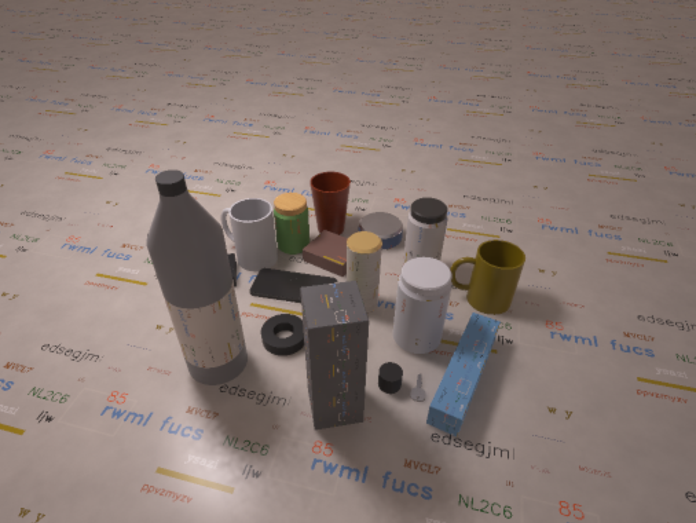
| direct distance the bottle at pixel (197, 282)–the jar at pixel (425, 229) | 37.9 cm |
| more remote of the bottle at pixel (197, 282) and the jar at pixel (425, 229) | The jar |
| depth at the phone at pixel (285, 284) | 83.6 cm |
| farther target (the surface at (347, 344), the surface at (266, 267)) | The surface at (266, 267) |
